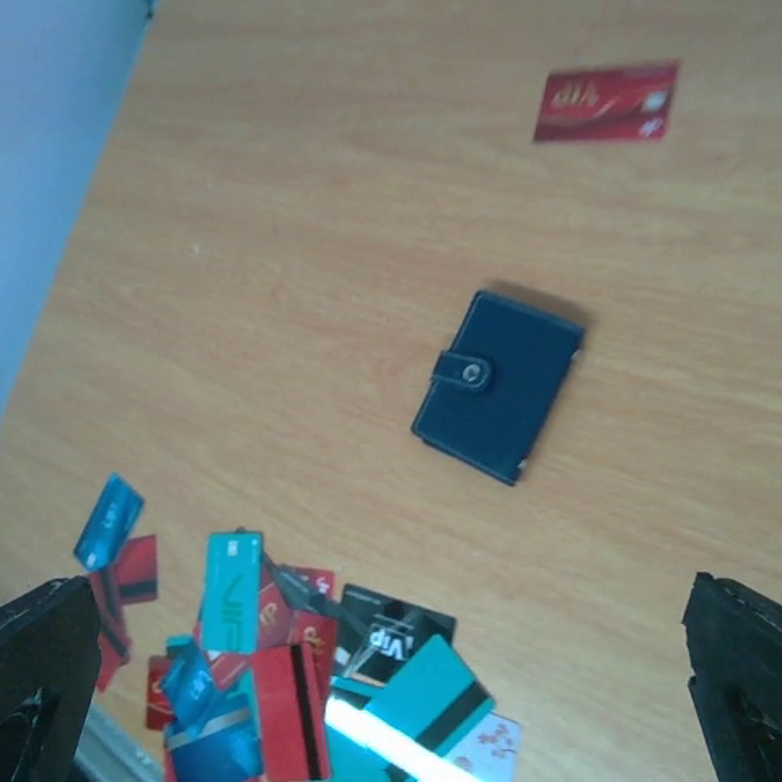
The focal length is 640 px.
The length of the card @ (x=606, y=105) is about 83 millimetres.
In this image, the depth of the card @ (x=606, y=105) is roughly 415 millimetres.
